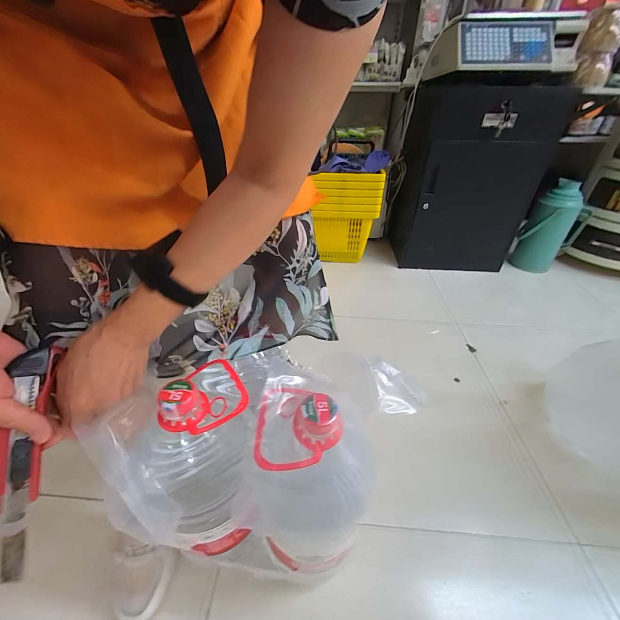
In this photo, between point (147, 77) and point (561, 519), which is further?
point (561, 519)

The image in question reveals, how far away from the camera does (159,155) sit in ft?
0.990

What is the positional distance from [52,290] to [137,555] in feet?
1.368

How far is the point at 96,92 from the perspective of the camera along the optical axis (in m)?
0.270

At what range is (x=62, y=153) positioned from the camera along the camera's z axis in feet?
0.853

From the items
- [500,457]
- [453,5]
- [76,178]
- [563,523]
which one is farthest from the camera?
[453,5]

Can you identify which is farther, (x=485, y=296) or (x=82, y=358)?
(x=485, y=296)

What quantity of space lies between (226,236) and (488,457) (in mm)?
693

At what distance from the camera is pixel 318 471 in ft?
0.930

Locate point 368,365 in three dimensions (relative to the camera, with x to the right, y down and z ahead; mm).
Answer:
(96, 92, 462)

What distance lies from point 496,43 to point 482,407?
1066mm

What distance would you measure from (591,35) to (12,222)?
150.5cm

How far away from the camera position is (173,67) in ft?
0.957

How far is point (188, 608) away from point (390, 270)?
1201 millimetres

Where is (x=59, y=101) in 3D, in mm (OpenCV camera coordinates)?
(-229, -191, 256)

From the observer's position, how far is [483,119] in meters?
0.968

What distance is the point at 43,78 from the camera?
10.00 inches

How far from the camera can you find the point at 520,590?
1.566ft

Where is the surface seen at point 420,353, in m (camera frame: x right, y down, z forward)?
(0.336, 0.133, 0.846)

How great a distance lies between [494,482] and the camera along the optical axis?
560 millimetres

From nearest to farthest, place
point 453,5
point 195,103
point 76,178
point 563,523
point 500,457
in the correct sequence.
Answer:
point 76,178 → point 195,103 → point 563,523 → point 500,457 → point 453,5

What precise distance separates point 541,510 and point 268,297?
632 millimetres

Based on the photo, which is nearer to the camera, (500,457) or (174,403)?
(174,403)
